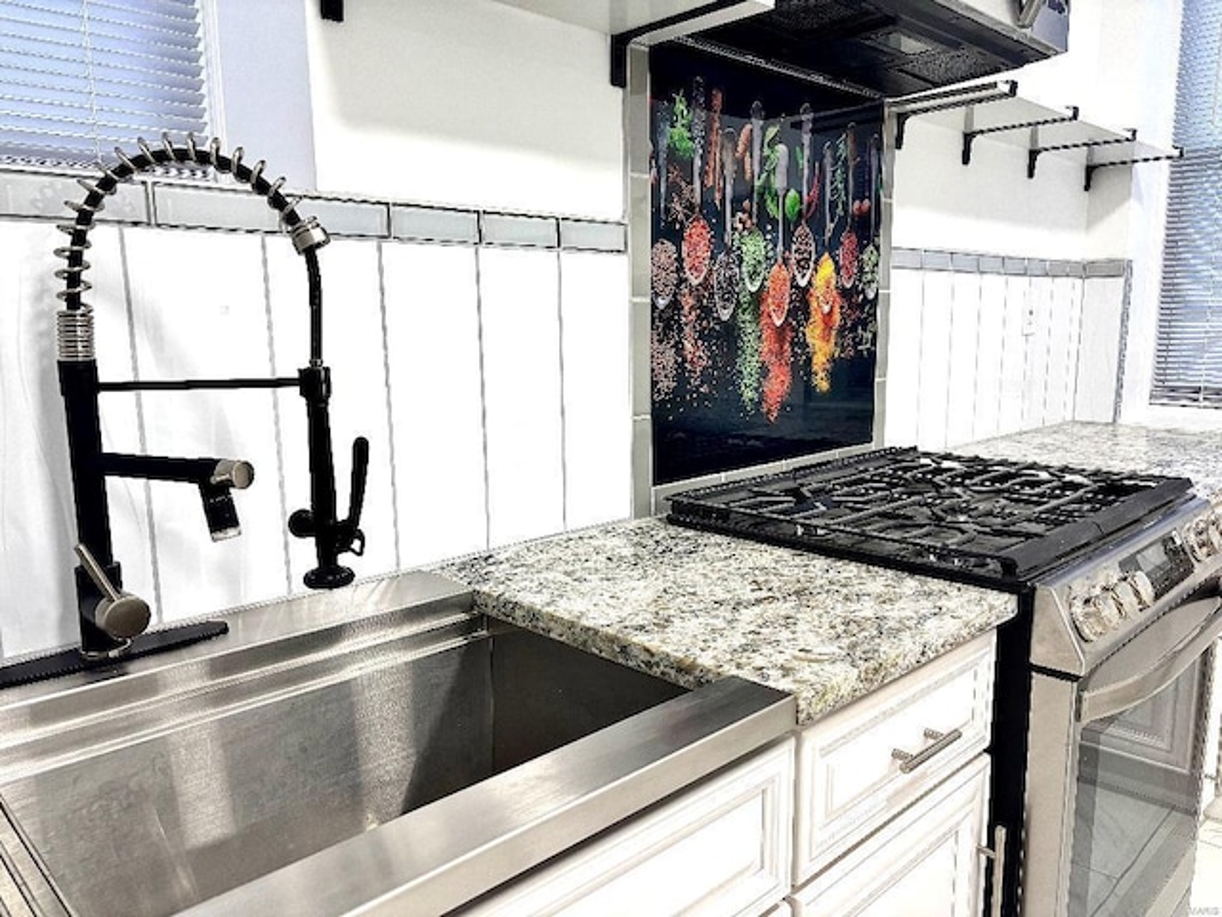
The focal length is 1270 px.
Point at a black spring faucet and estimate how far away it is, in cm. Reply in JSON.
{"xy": [189, 470], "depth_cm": 115.7}
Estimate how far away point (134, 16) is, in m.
1.276
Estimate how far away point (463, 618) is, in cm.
141.3
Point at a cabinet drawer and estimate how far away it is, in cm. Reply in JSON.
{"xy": [871, 744], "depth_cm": 125.6}
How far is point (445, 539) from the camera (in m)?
1.520
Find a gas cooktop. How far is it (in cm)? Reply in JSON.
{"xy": [936, 511], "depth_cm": 168.8}
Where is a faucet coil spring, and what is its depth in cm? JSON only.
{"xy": [165, 155], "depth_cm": 116.9}
